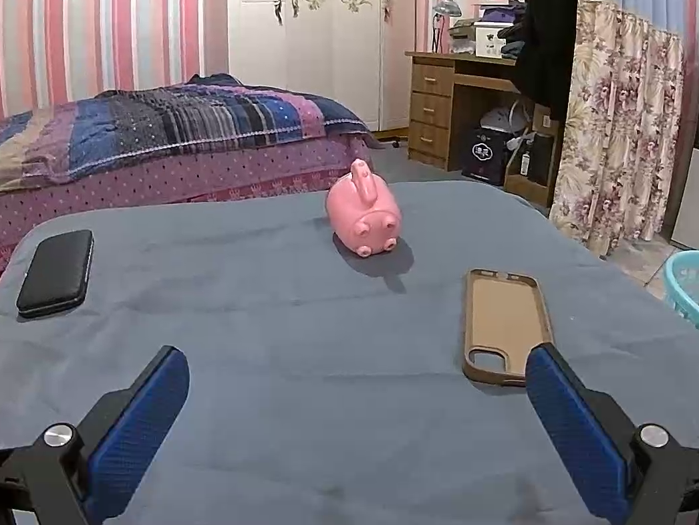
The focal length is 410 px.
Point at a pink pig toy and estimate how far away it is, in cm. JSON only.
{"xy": [363, 208], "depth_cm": 42.3}
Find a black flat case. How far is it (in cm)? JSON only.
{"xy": [56, 272], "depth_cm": 36.0}
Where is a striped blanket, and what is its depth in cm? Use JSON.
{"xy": [121, 143], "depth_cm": 105.8}
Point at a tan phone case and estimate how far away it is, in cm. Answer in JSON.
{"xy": [502, 323], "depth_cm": 33.3}
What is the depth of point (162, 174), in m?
1.114
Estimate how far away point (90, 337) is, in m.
0.298
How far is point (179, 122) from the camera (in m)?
1.163
